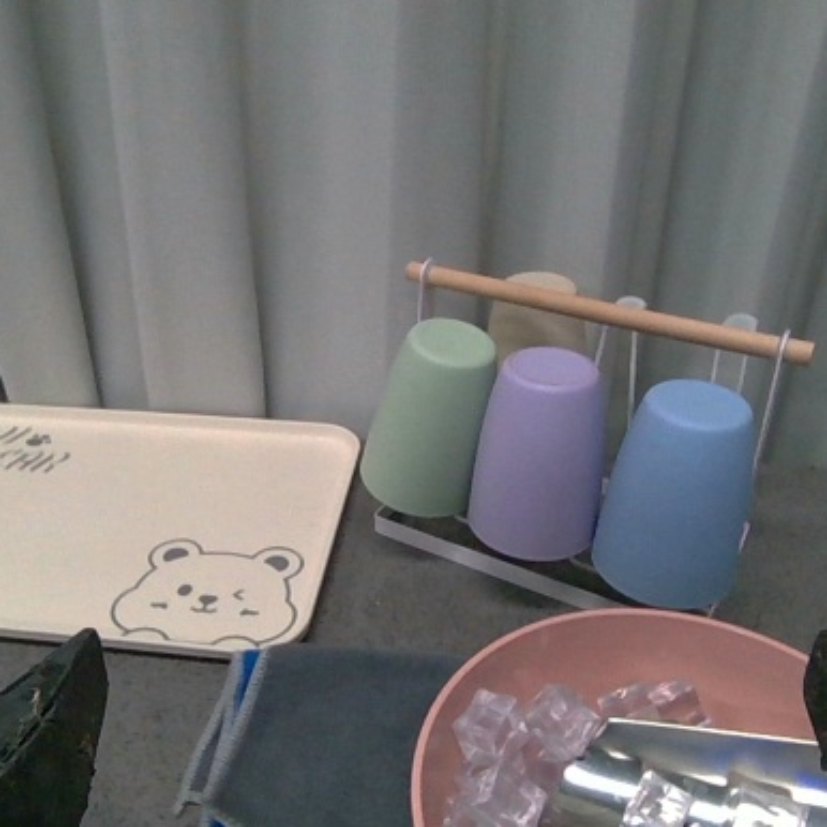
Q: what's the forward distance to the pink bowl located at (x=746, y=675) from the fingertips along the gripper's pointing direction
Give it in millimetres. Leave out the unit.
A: 199
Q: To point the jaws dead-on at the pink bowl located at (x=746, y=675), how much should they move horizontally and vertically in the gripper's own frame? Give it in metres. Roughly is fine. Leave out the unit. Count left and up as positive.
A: -0.16, -0.20
